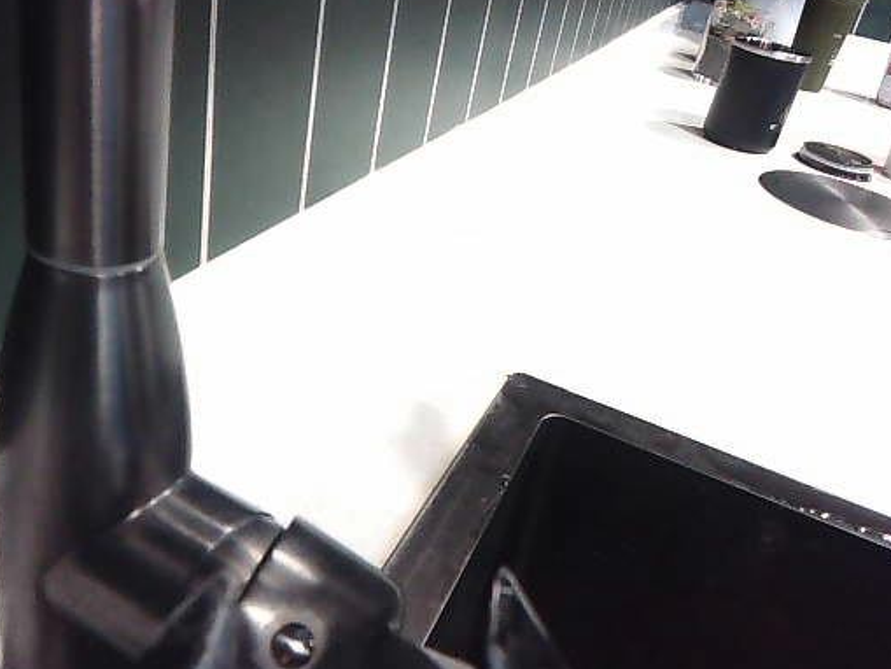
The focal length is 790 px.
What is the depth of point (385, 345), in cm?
40.9
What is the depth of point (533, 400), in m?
0.38
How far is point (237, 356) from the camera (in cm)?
36.3
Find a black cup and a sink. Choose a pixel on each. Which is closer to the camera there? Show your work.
Black cup: at (757, 95), depth ≈ 84.9 cm
Sink: at (706, 568), depth ≈ 37.1 cm
Compare the depths: 37.1 < 84.9
Closer: sink
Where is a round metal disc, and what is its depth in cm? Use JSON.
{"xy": [846, 204], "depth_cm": 77.3}
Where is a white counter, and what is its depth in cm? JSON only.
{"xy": [566, 268], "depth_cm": 53.2}
